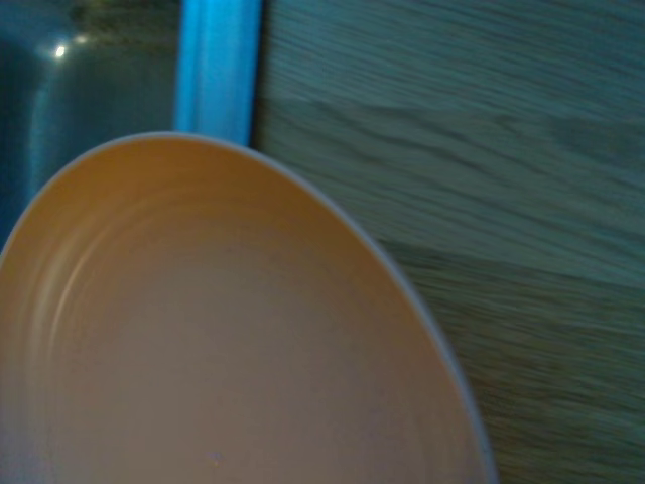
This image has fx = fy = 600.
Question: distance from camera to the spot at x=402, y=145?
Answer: approximately 7.4 inches

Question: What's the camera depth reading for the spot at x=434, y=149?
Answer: approximately 7.3 inches

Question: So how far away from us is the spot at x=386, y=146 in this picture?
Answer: approximately 7.5 inches

